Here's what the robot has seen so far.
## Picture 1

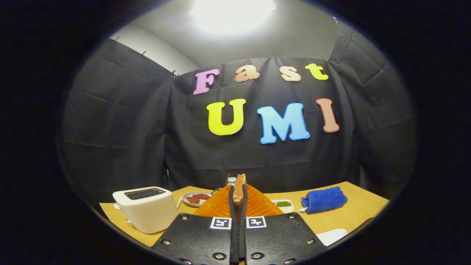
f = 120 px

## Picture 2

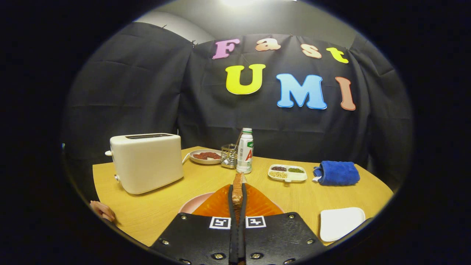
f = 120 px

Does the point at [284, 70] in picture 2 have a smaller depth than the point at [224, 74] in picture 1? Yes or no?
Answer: yes
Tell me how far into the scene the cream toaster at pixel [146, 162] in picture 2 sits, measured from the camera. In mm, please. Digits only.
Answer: 101
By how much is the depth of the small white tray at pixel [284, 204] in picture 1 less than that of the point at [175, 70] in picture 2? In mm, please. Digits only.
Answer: 175
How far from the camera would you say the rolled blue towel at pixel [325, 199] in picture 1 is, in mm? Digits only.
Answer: 139
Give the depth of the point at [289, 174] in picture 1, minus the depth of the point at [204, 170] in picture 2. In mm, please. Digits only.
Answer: 89
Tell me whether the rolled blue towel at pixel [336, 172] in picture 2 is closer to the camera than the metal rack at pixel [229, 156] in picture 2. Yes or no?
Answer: yes
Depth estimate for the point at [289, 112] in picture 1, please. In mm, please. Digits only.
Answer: 320
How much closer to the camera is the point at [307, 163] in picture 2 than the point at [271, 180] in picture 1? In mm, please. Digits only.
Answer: 65
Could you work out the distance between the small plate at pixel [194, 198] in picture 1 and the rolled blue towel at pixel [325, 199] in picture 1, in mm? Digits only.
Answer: 267
